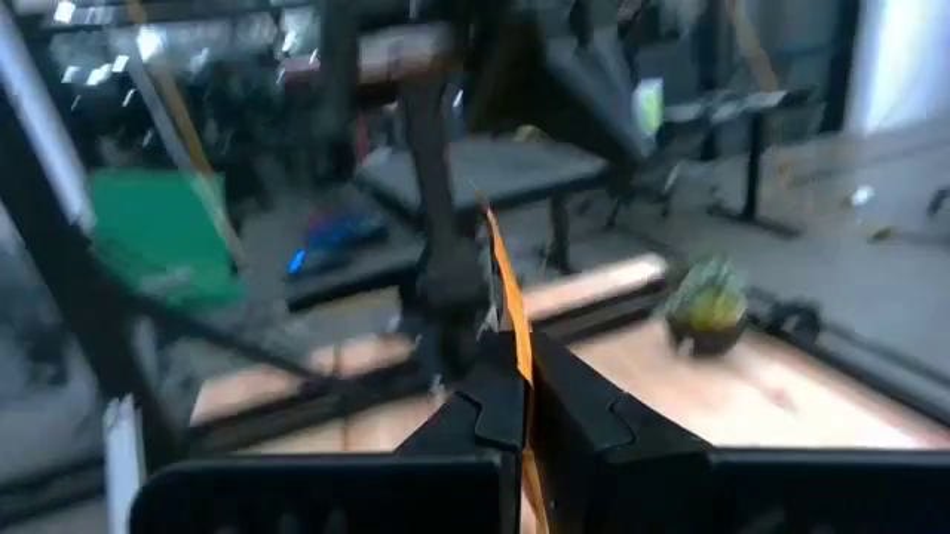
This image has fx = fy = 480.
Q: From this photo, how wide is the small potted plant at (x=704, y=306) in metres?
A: 0.092 m
